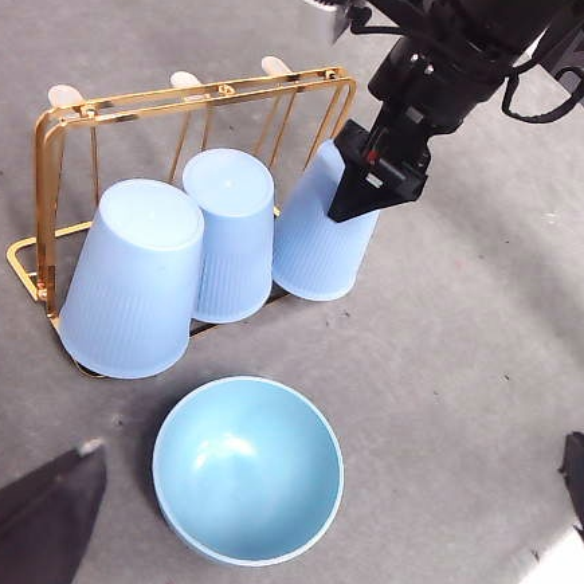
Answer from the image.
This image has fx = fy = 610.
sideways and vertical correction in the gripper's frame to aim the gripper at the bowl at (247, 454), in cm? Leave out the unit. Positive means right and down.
-6.3, 17.5
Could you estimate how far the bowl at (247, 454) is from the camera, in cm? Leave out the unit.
42.8
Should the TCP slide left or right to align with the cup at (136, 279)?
left
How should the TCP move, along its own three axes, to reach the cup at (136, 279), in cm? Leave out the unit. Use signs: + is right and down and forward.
-11.2, 3.3, 21.8
